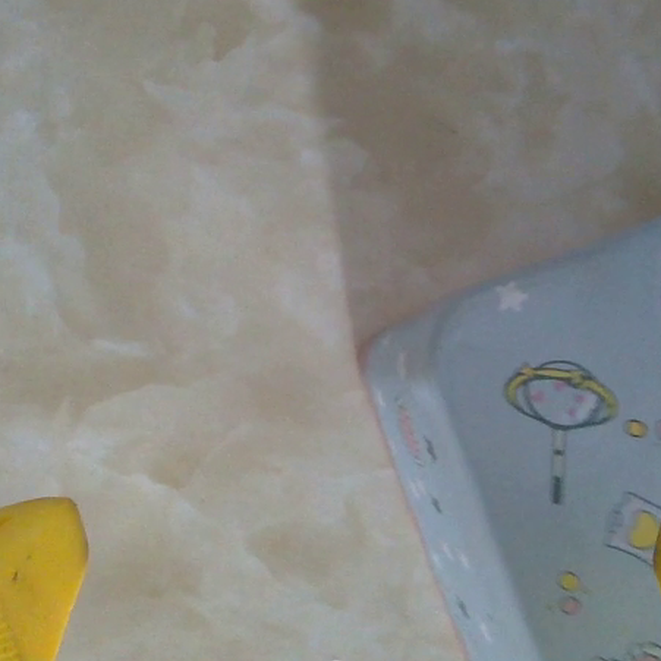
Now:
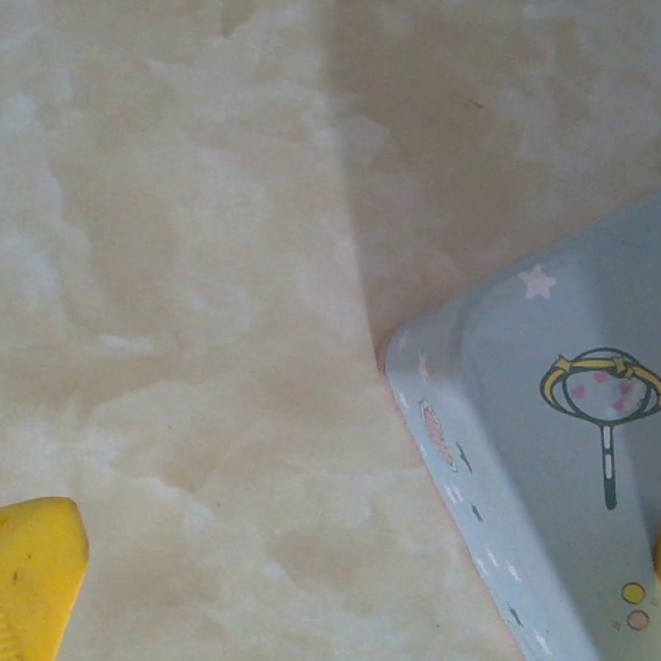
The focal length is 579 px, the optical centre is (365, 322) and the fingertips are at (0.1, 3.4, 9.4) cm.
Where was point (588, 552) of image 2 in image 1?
[533, 543]
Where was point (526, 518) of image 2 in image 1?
[482, 508]
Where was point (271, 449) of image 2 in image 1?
[254, 449]
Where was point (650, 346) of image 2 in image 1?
[605, 364]
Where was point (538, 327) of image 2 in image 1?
[508, 335]
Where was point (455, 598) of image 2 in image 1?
[424, 591]
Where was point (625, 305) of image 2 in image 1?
[584, 326]
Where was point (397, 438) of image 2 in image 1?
[371, 440]
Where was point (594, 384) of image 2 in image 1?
[552, 392]
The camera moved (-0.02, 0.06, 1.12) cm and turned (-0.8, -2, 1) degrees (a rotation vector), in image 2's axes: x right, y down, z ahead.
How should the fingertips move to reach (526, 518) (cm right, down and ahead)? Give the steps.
Same point in image 1: (482, 508)
Lens distortion: small
Without the rotation = (482, 508) rotated by (0.8, 2, -1) degrees = (506, 498)
Shift in x = 506 − 526 = -20 px
Pixels from centre = 506 − 365 = 141 px
Depth = (focal length × move right − pixels from centre × move ahead) ÷ shift = (579 × (-0.02) − 141 × 1.12) ÷ (-20) = (-11.58 − 157.92) ÷ (-20) = -169.5 ÷ (-20) = 8.5 cm
Right of the camera = (x − centre x) × depth ÷ focal length = (526 − 365) × 8.5 ÷ 579 = 2.4 cm
Down from the camera = (y − centre y) × depth ÷ focal length = (518 − 322) × 8.5 ÷ 579 = 2.9 cm
From the fingertips = (right, down, depth) − fingertips = (2.4, 2.9, 8.5) − (0.1, 3.4, 9.4) = (2.3, -0.5, -0.9) cm
Between the fingers? maybe
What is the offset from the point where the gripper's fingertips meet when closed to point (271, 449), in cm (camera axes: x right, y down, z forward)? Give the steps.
Same point in image 1: (254, 449)
Lens distortion: small
Without the rotation = (254, 449) rotated by (0.8, 2, -1) degrees = (277, 442)
Shift in y = 442 − 449 = -7 px, too small to triangulate
Depth by eye ≈ 15.7 cm
Right of the camera = (x − centre x) × depth ÷ focal length = (271 − 365) × 15.7 ÷ 579 = -2.5 cm
Down from the camera = (y − centre y) × depth ÷ focal length = (449 − 322) × 15.7 ÷ 579 = 3.4 cm
From the fingertips = (right, down, depth) − fingertips = (-2.5, 3.4, 15.7) − (0.1, 3.4, 9.4) = (-2.6, 0.0, 6.3) cm
Between the fingers? no
